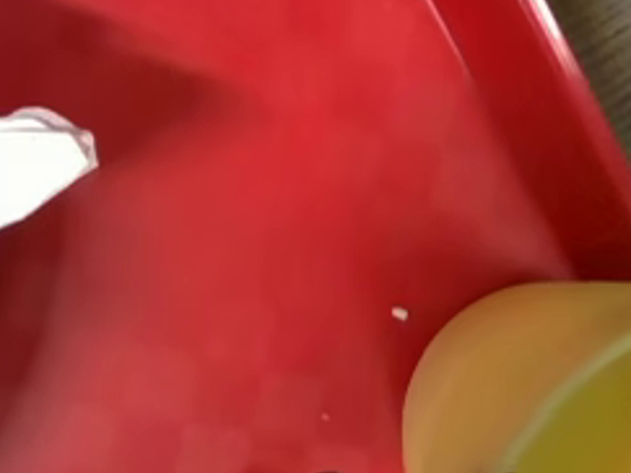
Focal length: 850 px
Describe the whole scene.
A close, slightly blurry view shows a glossy red tray-like surface with a raised rim at the upper right. A rounded yellow object is partly in view at the lower right, and a white piece with a clear-looking edge enters from the left. A few tiny pale specks lie on the red surface, and a brownish, wood-like surface shows in the top right corner.
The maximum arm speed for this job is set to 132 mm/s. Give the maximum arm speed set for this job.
132 mm/s
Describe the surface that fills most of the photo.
It is a smooth, shiny red surface with a raised edge, like a tray.
Say how far the red tray at (294, 139) is from point (546, 50). Answer in centimeters. Answer in JSON.
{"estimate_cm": 5.1}
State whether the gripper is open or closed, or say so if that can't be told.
Can't tell from this view
